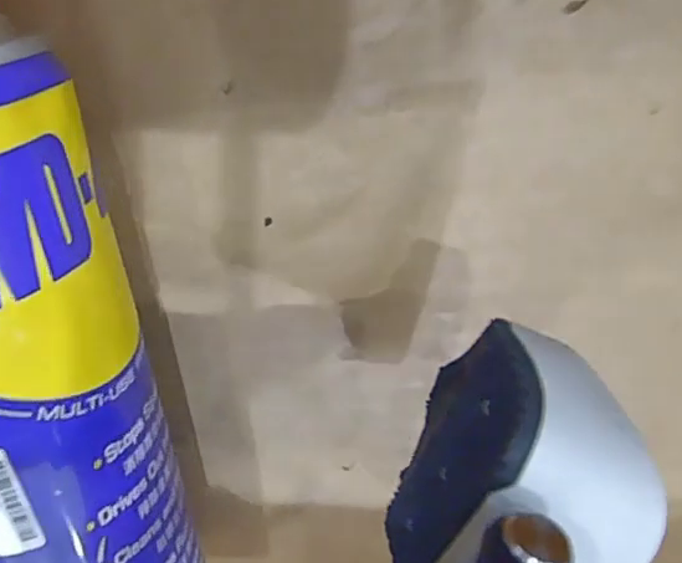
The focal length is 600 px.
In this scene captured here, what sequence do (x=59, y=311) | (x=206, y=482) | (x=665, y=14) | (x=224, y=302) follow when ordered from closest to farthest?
(x=59, y=311) → (x=665, y=14) → (x=224, y=302) → (x=206, y=482)

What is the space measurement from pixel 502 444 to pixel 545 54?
0.075 metres

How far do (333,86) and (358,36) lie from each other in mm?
10

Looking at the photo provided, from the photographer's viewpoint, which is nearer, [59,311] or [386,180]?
[59,311]

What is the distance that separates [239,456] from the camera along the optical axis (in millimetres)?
169

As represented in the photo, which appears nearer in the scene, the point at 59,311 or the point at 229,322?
the point at 59,311

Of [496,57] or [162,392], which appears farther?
[162,392]

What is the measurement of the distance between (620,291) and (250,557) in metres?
0.130

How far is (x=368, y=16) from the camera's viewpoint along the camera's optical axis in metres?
0.120

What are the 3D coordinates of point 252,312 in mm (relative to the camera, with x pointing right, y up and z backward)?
(-22, -8, -148)

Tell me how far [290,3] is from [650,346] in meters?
0.107

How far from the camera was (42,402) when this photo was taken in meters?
0.097

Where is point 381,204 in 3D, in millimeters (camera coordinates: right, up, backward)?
(8, 16, -136)

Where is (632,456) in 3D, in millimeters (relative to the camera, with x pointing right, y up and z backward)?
(36, -23, -86)

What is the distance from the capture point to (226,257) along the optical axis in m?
0.141

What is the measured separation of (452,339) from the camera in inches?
5.95

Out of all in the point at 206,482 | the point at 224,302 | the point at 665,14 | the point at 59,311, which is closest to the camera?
the point at 59,311

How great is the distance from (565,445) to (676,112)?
76mm

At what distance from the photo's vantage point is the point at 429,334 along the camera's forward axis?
15.0cm

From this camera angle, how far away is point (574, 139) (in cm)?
13.1

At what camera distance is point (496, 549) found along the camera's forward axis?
7.5 cm

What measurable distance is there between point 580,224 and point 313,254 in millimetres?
54

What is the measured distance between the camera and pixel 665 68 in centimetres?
12.6
